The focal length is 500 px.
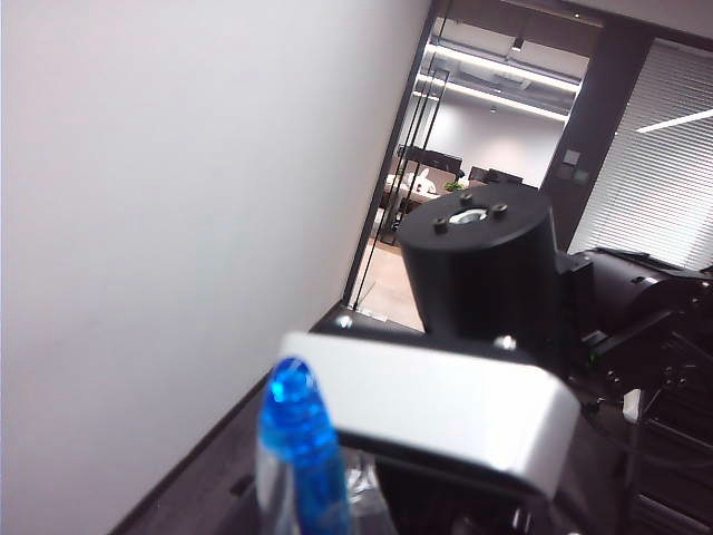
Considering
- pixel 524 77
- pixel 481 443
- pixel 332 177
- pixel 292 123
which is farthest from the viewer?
pixel 524 77

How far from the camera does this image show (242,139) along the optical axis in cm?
108.4

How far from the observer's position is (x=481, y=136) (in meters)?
3.415

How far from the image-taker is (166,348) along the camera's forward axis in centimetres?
107.0

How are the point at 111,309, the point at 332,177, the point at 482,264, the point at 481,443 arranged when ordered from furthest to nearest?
1. the point at 332,177
2. the point at 111,309
3. the point at 482,264
4. the point at 481,443

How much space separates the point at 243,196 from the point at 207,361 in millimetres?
420

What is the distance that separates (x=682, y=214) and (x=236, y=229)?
2.037 m

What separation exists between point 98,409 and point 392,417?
1.000 m

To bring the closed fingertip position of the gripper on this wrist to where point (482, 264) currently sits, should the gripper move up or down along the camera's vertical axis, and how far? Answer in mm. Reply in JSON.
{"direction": "up", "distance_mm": 39}

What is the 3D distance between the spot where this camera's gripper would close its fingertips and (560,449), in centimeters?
5.4

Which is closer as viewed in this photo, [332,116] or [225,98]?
[225,98]

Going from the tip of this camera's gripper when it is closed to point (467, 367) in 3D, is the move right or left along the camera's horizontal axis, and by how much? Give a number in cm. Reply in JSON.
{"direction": "right", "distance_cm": 3.1}

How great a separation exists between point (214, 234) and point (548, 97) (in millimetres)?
2780

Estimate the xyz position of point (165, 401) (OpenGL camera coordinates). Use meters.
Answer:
(-0.450, -0.298, -1.139)

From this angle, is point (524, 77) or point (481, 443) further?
point (524, 77)

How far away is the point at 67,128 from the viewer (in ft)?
2.222

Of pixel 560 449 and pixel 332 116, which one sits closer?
pixel 560 449

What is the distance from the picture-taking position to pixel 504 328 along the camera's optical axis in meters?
0.198

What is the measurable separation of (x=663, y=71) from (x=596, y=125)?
1.130ft

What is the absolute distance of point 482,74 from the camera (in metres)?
3.397

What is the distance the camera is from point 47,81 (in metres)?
0.629

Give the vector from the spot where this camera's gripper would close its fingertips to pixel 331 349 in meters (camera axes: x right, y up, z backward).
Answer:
(0.001, 0.019, -0.025)

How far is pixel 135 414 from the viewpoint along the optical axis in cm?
105.2

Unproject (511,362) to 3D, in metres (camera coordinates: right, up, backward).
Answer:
(0.032, -0.020, -0.110)

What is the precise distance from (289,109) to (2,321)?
773 millimetres

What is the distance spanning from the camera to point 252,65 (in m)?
1.038

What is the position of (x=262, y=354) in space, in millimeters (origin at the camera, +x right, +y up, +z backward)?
(-319, -266, -1559)
